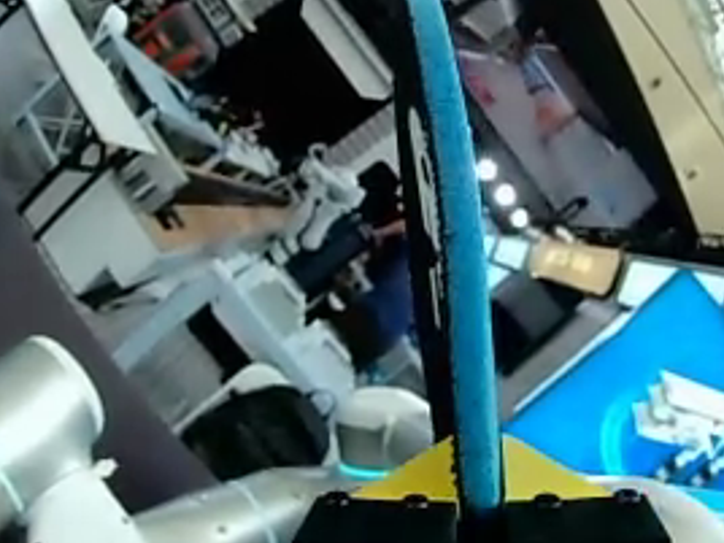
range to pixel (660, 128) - 5.65 m
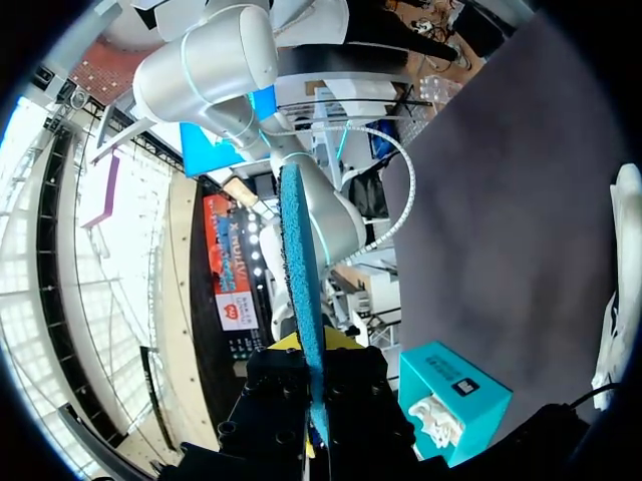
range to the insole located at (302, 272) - 0.07 m
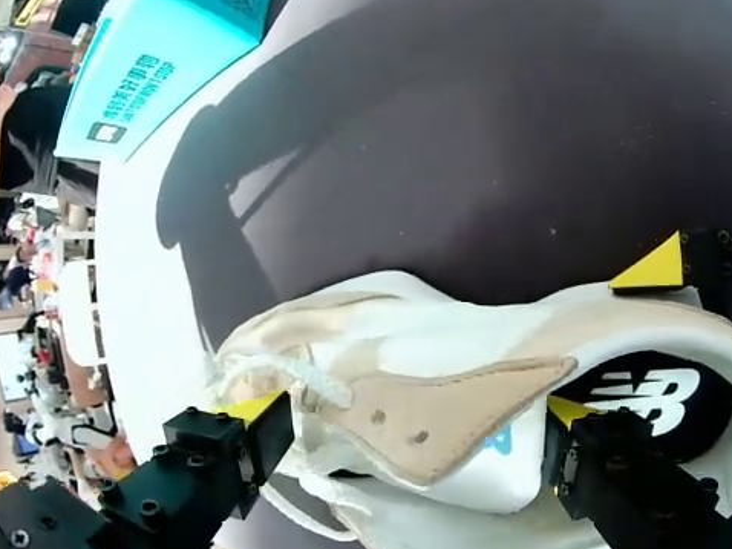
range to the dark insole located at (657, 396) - 0.08 m
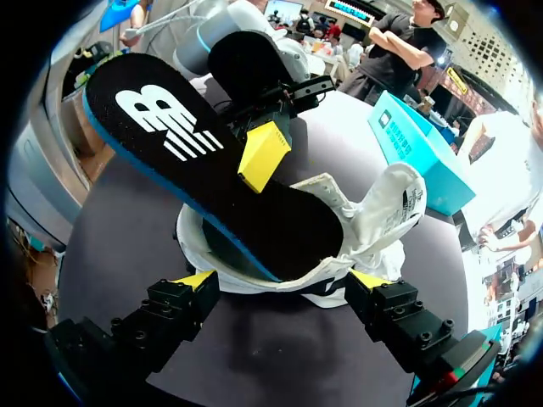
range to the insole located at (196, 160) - 0.07 m
